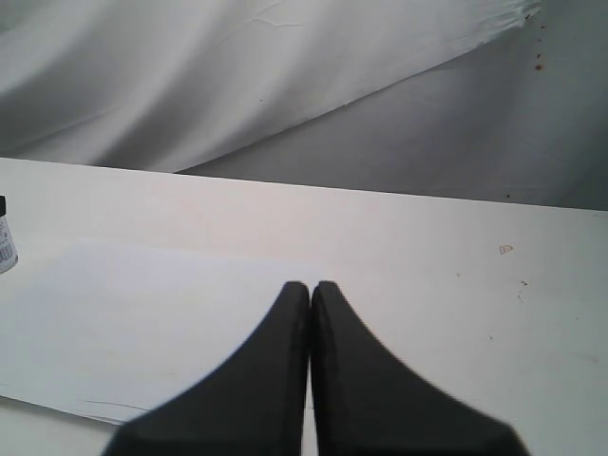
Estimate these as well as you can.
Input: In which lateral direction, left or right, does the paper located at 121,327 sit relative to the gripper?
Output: left
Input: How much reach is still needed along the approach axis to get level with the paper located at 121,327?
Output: 27.1 cm
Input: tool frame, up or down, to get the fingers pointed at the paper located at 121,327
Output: down
